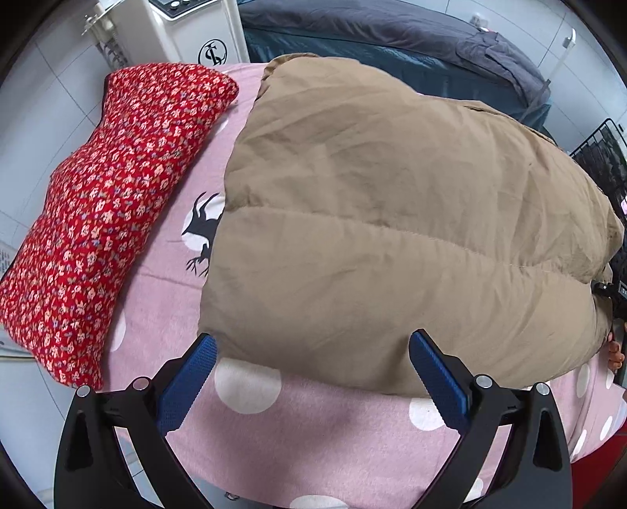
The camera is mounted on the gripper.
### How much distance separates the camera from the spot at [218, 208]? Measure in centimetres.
27.7 centimetres.

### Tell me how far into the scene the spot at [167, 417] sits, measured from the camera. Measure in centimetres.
5.7 centimetres.

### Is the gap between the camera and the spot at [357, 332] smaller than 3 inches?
Nope.

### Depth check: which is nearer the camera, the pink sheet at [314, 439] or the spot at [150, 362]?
The pink sheet at [314, 439].

